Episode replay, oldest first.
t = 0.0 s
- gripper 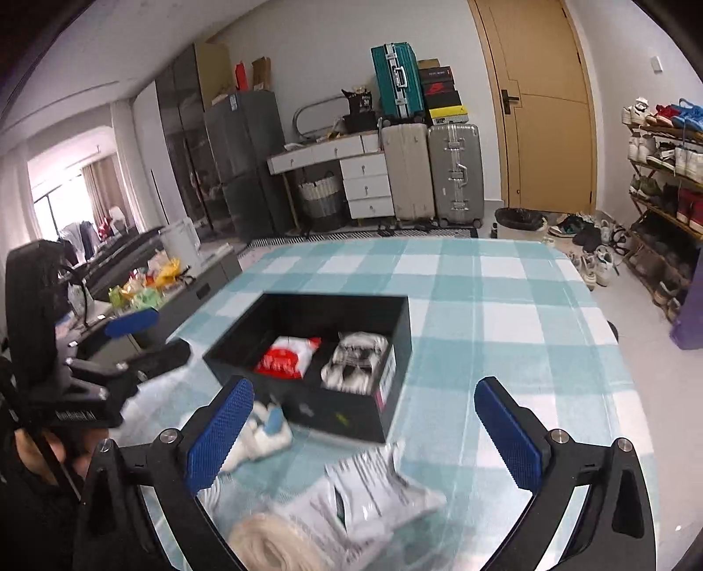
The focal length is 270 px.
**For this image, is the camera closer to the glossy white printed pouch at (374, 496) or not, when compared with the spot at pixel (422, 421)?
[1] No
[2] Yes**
[2]

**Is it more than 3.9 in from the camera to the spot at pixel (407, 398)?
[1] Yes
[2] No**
[1]

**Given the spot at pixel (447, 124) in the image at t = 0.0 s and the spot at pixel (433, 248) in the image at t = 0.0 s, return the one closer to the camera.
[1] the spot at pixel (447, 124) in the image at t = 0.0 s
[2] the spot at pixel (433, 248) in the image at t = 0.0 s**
[2]

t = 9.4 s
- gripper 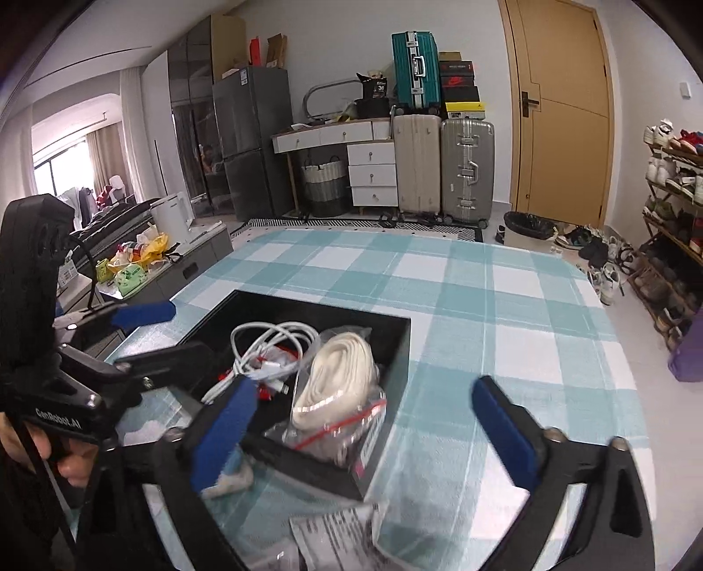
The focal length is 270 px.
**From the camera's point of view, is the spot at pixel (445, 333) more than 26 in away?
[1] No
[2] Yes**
[1]

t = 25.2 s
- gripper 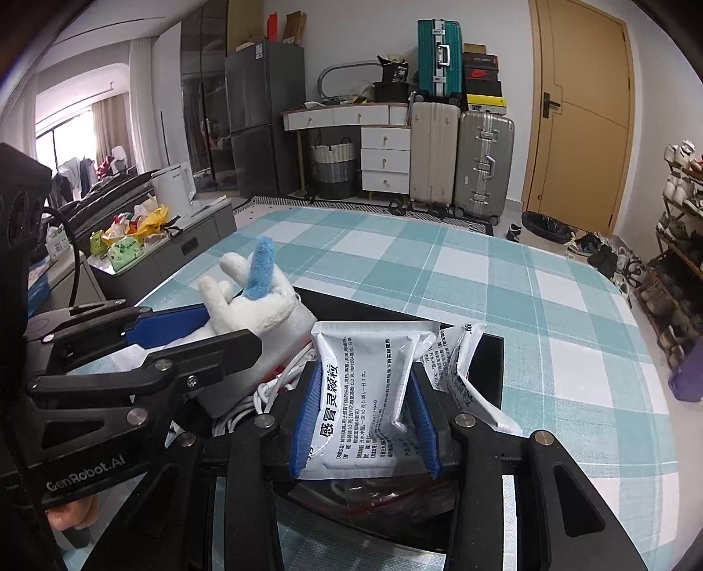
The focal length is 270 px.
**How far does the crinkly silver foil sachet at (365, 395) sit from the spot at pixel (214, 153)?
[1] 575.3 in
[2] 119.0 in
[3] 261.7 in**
[2]

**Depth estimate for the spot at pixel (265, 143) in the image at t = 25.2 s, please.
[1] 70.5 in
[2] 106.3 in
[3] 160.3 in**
[1]

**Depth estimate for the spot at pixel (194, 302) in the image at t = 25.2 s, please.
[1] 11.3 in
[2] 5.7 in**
[1]

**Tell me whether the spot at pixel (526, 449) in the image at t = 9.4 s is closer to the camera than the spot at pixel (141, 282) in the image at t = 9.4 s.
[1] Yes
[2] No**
[1]

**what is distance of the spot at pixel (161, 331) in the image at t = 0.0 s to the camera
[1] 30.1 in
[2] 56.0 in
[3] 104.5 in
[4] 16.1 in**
[1]

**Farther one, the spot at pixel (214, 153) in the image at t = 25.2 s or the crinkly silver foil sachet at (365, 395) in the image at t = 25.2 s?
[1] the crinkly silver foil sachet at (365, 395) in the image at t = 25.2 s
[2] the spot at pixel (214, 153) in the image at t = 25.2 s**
[2]

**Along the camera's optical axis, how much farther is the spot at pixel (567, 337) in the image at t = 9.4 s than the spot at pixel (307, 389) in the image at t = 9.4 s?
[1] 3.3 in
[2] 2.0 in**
[1]

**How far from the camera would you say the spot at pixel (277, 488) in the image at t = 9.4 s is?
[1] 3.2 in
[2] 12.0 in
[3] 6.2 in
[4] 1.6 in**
[3]

